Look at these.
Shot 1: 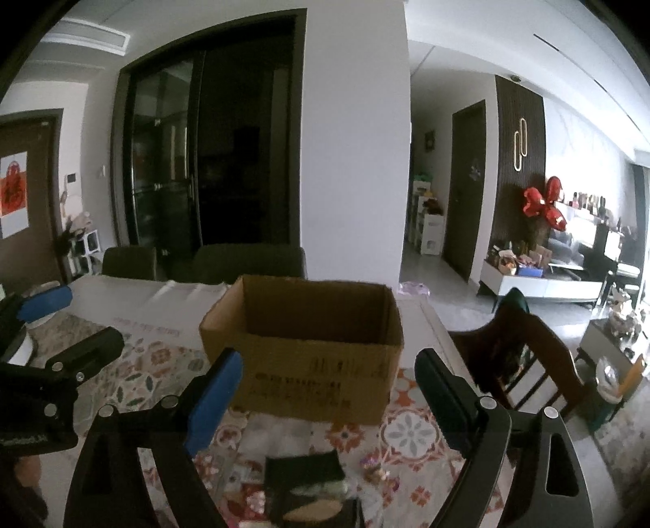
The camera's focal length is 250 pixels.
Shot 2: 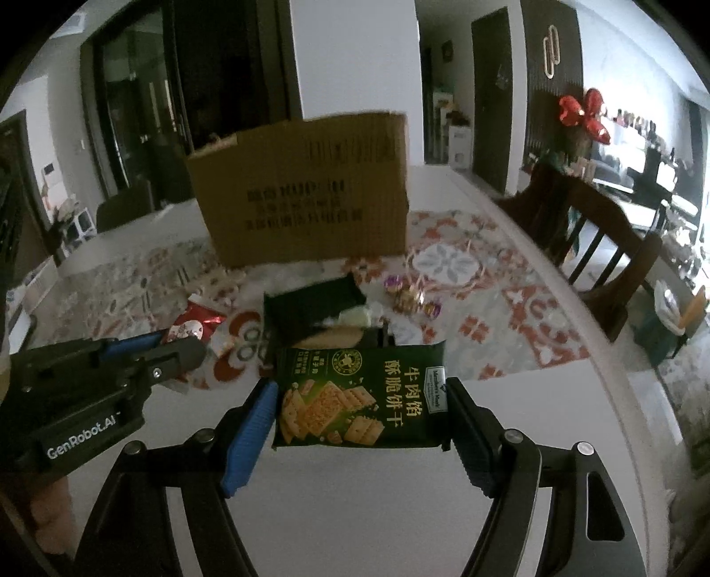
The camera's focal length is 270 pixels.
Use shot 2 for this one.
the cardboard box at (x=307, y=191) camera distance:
0.25 m.
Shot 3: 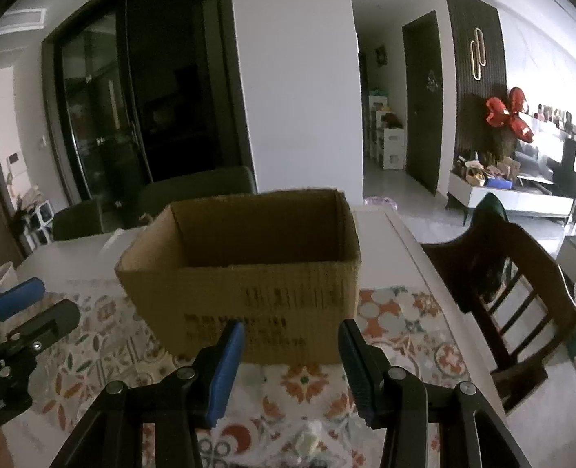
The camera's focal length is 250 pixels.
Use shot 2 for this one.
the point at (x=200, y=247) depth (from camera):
0.38 m.
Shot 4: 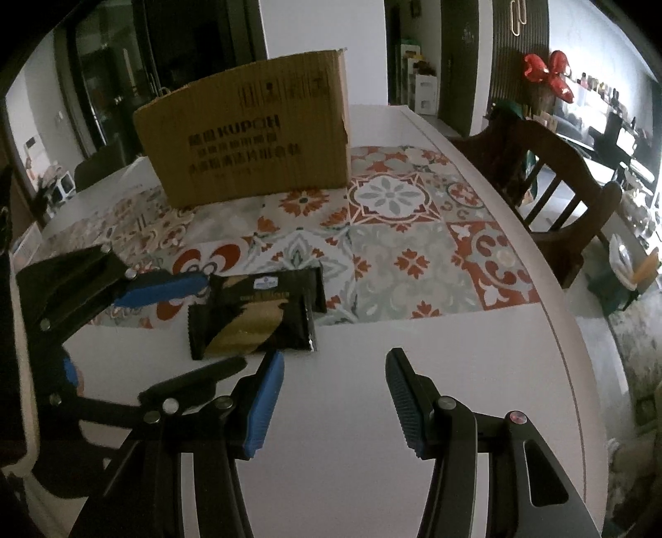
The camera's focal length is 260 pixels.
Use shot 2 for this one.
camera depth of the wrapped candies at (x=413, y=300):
0.23 m.
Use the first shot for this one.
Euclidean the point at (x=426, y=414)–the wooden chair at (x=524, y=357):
0.40 m.
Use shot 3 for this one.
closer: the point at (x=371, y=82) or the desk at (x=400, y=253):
The desk at (x=400, y=253).
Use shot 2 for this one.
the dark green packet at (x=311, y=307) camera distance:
0.23 m.
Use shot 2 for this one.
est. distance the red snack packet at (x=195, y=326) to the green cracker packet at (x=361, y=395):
0.10 m.
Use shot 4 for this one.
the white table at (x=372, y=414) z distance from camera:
0.13 m.
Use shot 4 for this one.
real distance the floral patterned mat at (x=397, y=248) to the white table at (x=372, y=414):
0.13 m.
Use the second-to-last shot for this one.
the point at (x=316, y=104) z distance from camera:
1.16 m.
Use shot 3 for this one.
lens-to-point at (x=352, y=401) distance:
0.21 m.
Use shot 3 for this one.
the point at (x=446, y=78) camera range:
1.71 m.
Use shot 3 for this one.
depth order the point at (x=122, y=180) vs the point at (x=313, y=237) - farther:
The point at (x=122, y=180).
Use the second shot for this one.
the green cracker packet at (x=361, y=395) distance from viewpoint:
0.11 m.
